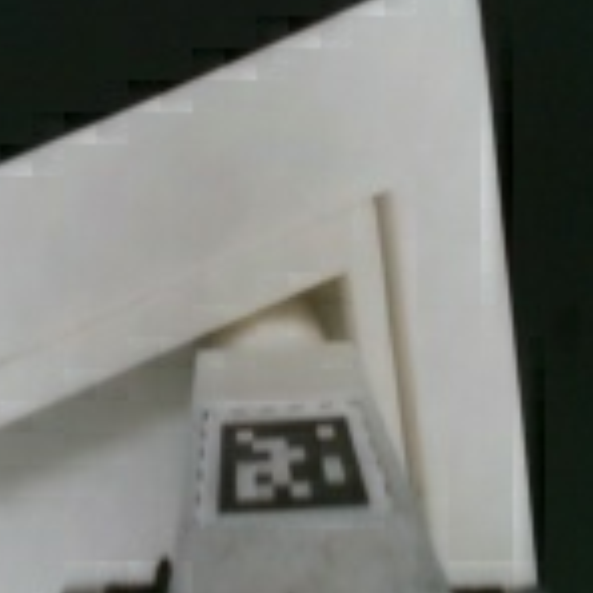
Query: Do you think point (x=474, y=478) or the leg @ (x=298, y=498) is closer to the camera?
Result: the leg @ (x=298, y=498)
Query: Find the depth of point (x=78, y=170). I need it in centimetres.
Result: 11 cm
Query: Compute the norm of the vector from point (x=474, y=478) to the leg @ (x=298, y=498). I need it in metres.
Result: 0.06 m
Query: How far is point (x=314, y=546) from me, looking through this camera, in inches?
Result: 3 in
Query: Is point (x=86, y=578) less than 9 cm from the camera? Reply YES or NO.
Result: NO
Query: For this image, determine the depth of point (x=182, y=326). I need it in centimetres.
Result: 12 cm
